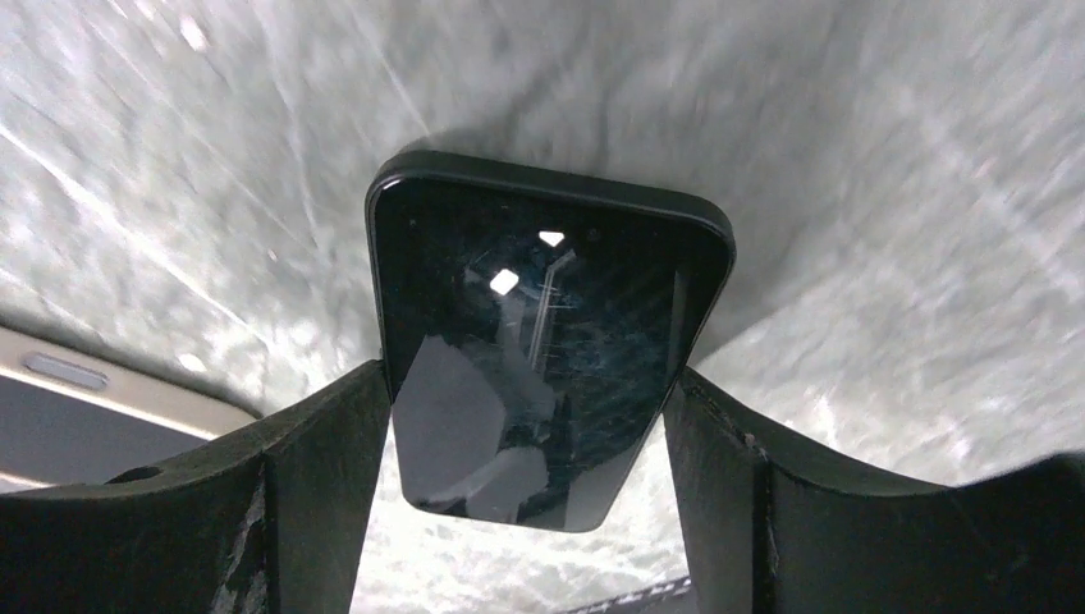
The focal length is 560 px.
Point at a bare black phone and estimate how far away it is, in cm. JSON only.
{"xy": [552, 271], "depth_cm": 11.6}
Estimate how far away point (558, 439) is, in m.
0.158
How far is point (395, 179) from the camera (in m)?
0.101
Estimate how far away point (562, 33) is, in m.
0.088
